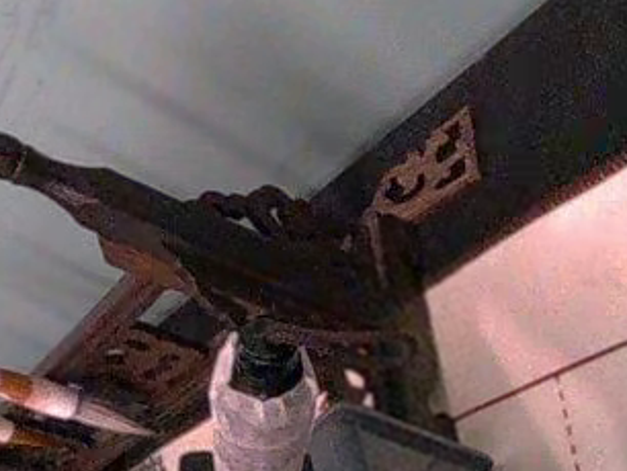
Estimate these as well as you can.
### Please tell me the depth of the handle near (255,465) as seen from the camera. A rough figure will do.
Approximately 12 centimetres

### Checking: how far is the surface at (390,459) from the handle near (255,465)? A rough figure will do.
Approximately 10 centimetres

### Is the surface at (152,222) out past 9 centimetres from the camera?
Yes

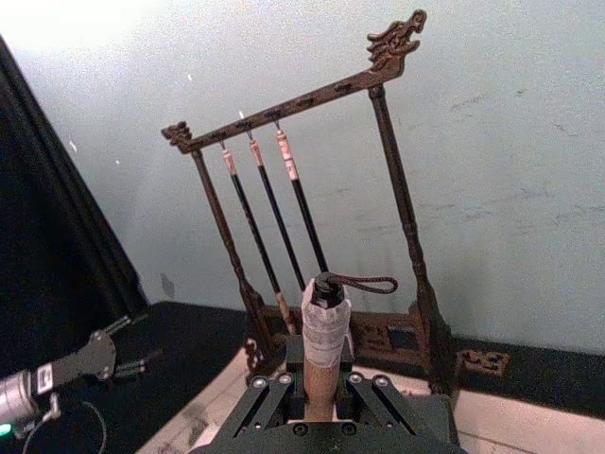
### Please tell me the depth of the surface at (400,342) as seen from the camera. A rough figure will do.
Approximately 44 centimetres

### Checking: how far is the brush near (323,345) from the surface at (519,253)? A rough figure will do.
Approximately 37 centimetres

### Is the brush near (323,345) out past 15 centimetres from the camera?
No

